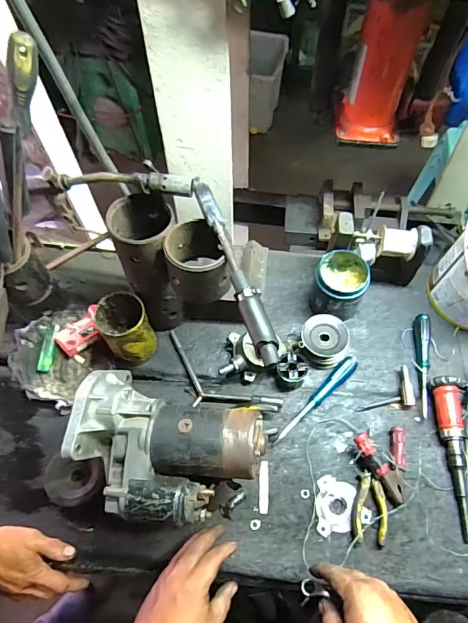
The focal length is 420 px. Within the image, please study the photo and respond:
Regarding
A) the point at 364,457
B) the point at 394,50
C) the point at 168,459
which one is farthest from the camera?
the point at 394,50

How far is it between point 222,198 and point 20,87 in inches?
17.54

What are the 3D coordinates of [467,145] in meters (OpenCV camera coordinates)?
(0.583, -0.411, 1.035)

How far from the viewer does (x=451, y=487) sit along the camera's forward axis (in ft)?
1.952

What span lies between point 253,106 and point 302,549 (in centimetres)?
218.3

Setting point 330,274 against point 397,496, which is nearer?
point 397,496

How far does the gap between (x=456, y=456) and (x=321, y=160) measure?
209.5 centimetres

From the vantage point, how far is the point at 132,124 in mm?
2105

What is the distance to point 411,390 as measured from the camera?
66.4 cm

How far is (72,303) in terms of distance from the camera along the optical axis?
0.786 m

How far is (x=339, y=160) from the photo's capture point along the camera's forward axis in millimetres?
2354

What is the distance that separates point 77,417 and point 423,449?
52.2cm

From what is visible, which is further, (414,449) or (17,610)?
(17,610)

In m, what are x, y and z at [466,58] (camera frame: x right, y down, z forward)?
(1.167, -1.255, 2.114)

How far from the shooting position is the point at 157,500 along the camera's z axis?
441 mm

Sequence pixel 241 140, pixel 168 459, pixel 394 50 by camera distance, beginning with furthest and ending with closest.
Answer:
pixel 241 140 > pixel 394 50 > pixel 168 459

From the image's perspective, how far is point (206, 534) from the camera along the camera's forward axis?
1.750 feet

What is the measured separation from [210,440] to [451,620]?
1227 mm

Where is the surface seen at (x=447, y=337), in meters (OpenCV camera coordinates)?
(0.387, 0.048, 0.726)

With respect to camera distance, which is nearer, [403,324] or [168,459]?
[168,459]

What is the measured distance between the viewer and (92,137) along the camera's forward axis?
66.2cm

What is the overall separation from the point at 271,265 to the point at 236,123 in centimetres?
44.4

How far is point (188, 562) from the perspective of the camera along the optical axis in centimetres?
48.6
